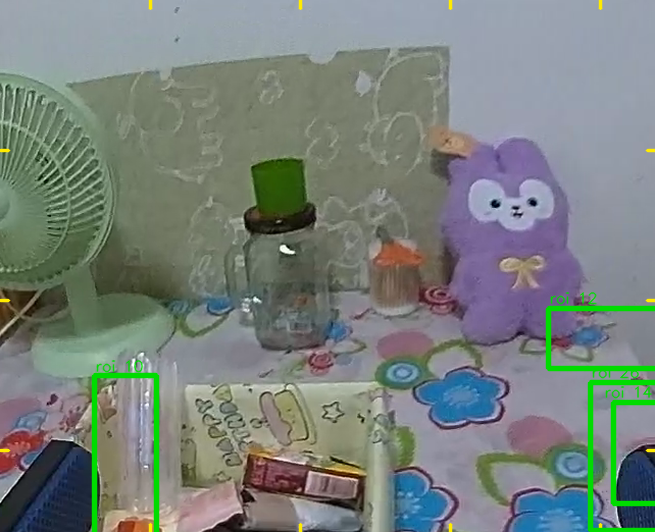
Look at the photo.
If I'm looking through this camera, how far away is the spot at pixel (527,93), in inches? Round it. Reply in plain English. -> Approximately 26 in.
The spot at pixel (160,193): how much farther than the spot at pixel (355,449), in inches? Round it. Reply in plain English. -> 13 in behind.
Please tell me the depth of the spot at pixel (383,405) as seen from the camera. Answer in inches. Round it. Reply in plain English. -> It's 15 in away.
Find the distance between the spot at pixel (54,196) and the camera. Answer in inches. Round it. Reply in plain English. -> The camera is 20 in from the spot at pixel (54,196).
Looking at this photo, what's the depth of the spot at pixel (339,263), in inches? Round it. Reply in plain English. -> 30 in from the camera.
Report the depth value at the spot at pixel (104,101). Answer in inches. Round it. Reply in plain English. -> The spot at pixel (104,101) sits about 28 in away.
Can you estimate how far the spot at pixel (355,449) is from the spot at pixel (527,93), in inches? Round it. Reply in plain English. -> 18 in
